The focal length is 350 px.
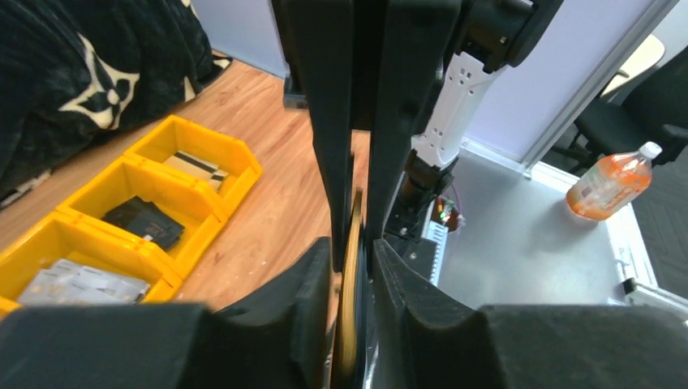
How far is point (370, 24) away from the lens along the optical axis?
4.46 inches

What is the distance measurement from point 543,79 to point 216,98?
28.58 inches

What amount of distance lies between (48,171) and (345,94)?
642mm

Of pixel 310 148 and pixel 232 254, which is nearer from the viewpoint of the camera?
pixel 232 254

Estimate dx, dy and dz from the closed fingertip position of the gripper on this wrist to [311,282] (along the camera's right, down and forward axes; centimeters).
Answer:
(-1.0, 0.4, -5.6)

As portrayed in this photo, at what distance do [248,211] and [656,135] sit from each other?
2.358m

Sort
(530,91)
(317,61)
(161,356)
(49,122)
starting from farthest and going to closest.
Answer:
(530,91) > (49,122) > (317,61) > (161,356)

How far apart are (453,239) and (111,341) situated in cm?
69.0

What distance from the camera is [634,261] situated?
0.769 m

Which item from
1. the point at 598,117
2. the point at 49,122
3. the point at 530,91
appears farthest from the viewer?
the point at 598,117

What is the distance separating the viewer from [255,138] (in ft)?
2.402

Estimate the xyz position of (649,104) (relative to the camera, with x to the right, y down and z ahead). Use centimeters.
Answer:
(178.1, -56.0, 206.0)

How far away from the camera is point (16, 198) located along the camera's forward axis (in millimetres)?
522

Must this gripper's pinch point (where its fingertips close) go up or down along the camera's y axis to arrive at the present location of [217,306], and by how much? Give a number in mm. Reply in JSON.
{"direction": "down", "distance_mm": 135}

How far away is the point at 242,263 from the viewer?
0.543 meters

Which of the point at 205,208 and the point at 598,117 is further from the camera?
the point at 598,117

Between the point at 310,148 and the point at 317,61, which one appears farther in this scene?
the point at 310,148

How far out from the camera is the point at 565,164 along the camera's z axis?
2.441 meters

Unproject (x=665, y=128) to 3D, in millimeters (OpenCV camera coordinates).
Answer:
(1642, -363, 1802)

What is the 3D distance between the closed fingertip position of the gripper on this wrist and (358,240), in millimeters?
8

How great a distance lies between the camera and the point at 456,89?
47.0cm

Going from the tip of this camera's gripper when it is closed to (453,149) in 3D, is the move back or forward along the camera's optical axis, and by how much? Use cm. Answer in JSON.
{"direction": "forward", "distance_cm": 40.3}

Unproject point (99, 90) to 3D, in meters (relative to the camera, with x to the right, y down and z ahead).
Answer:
(-0.388, -0.167, 0.535)

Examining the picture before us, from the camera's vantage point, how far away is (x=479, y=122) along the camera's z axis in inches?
34.67

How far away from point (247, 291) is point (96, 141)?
40.3 centimetres

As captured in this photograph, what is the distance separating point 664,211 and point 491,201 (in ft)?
8.314

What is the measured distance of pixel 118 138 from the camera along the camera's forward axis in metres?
0.641
